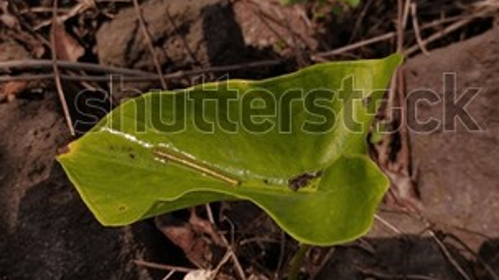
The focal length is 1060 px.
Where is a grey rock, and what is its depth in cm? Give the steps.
Pixel: (173, 33)
Opposite edges: (97, 42), (237, 27)
Span in the image = √((237 − 97)² + (42 − 27)²) = 141 px
Actual span ≈ 9.7 cm
Depth = focal length × actual span ÷ span in the image = 1060 × 9.7 ÷ 141 = 72.9 cm
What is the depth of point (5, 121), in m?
0.670
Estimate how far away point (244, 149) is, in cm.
63.5
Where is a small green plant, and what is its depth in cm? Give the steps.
Pixel: (242, 150)
Opposite edges: (61, 163), (364, 140)
Span in the image = √((364 − 61)² + (163 − 140)²) = 304 px
Actual span ≈ 17.8 cm
Depth = focal length × actual span ÷ span in the image = 1060 × 17.8 ÷ 304 = 62.1 cm
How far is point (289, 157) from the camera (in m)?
0.643
